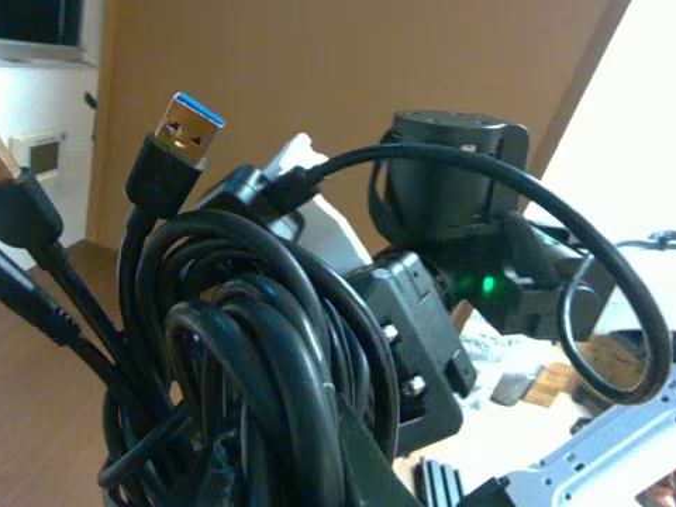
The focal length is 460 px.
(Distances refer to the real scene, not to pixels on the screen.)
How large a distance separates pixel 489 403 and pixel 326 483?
2.50 meters

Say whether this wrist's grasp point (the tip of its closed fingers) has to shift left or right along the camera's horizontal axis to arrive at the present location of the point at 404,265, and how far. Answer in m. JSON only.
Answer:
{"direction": "right", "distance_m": 0.035}

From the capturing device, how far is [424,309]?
0.613ft

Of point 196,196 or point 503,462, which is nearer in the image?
point 196,196

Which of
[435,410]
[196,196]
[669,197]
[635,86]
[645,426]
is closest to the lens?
[435,410]

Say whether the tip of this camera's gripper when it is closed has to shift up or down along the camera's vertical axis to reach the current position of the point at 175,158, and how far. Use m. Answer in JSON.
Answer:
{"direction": "up", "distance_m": 0.060}

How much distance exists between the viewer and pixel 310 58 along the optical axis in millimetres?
825

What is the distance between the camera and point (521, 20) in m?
0.77

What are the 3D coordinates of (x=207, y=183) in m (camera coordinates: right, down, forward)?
(-0.269, -0.143, 0.924)

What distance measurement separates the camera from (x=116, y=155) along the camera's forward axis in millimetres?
922

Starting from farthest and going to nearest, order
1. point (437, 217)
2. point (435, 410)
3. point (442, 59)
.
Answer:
point (442, 59) > point (437, 217) > point (435, 410)

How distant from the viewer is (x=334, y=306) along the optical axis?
0.361ft

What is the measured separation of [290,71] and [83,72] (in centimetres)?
38.9

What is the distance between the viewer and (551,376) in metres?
2.38

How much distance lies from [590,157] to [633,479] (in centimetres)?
167.1

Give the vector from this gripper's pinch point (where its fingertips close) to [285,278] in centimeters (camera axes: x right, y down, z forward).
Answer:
(-0.3, -2.8, 0.5)

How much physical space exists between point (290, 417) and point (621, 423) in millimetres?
448

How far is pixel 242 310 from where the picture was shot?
85 millimetres

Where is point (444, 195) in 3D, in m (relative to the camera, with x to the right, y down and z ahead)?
(0.054, -0.030, 0.239)

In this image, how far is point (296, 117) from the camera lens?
0.86 meters

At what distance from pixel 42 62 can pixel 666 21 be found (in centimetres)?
191.8

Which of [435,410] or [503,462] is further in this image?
[503,462]

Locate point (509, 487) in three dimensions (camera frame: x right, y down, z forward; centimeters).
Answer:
(16.1, 22.1, 44.1)

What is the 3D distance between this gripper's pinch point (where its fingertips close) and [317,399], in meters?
0.03

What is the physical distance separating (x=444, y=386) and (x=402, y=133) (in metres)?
0.13

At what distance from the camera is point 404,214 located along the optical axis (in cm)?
24.9
